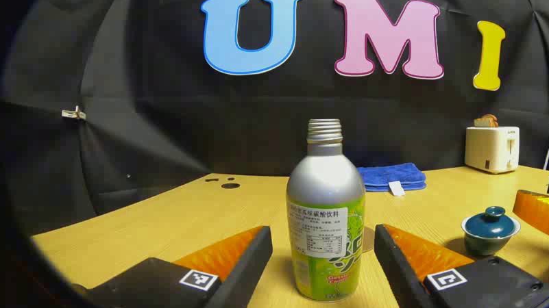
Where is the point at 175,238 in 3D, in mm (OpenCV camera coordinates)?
(-181, 170, 332)

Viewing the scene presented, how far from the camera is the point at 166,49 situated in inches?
23.14

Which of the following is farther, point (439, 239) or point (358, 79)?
point (358, 79)

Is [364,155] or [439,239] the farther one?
[364,155]

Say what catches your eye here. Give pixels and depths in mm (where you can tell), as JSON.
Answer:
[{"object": "blue towel", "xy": [392, 176], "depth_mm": 518}, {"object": "water bottle", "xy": [326, 213]}, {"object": "white toaster", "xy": [492, 148], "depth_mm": 403}, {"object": "wooden table", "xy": [159, 220], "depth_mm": 398}]

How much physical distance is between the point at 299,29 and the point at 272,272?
0.617m

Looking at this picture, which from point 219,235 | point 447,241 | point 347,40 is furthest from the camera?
point 347,40

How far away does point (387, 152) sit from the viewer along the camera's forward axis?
1.923 ft

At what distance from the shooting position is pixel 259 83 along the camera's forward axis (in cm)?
58.0

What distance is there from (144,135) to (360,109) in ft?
2.388

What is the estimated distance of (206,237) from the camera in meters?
0.346

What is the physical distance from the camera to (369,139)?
0.583 m

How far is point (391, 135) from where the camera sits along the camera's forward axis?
1.863ft

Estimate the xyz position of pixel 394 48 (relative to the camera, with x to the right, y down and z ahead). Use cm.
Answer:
(32.0, -33.0, 46.8)

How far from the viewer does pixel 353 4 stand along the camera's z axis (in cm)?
44.3

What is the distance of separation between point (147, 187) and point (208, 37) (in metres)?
0.629

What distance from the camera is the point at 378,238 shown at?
123mm

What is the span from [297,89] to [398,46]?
1.063 feet
